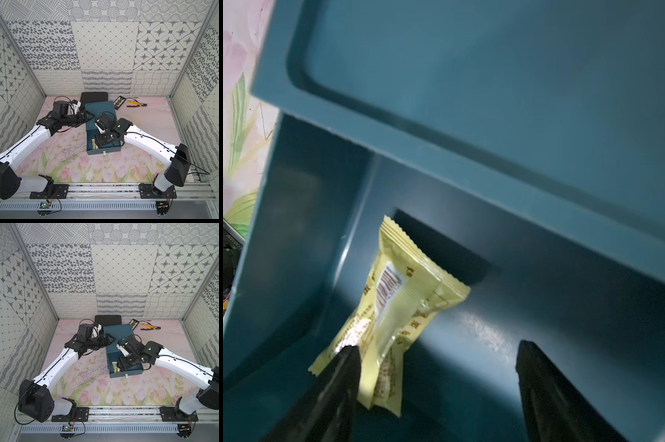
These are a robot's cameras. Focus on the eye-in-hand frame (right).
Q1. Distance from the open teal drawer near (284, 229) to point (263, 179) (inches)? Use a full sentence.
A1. The direct distance between point (263, 179) and the open teal drawer near (284, 229) works out to 0.9 inches.

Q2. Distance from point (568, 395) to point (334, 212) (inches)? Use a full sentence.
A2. The direct distance between point (334, 212) and point (568, 395) works out to 4.4 inches.

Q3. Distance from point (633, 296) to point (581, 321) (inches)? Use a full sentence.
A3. The direct distance between point (581, 321) and point (633, 296) works out to 0.9 inches.

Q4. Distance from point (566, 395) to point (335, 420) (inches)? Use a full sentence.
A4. The direct distance between point (335, 420) and point (566, 395) works out to 2.7 inches.

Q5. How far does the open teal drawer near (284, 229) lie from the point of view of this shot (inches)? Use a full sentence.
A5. The depth at the open teal drawer near (284, 229) is 3.8 inches.

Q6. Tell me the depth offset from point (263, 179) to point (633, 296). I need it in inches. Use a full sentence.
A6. Along the optical axis, point (633, 296) is offset behind point (263, 179) by 1.1 inches.

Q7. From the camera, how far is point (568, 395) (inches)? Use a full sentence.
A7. Seen from the camera, point (568, 395) lies at a depth of 2.8 inches.

